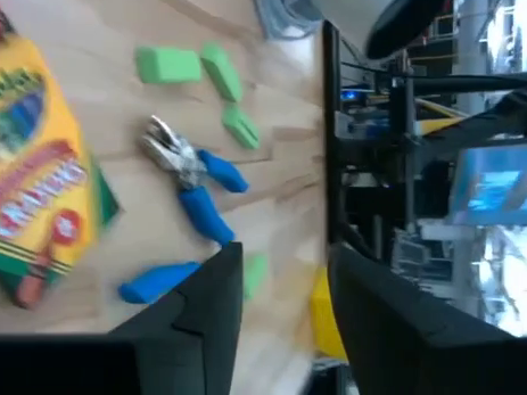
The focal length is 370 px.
What's the green eraser block at (170, 65)'s width?
Options: 12.6 cm | 7.2 cm | 2.3 cm | 4.0 cm
2.3 cm
